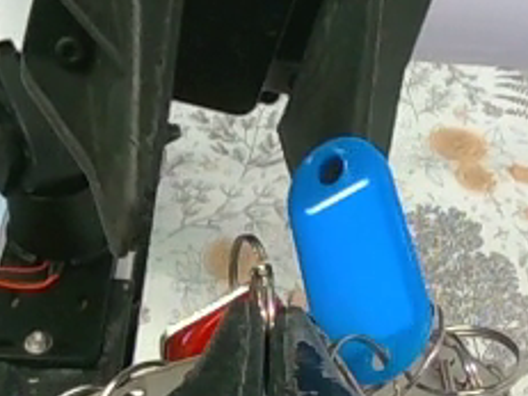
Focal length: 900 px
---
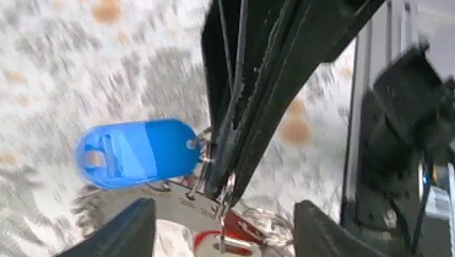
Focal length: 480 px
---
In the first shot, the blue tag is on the right.
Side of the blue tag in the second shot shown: left.
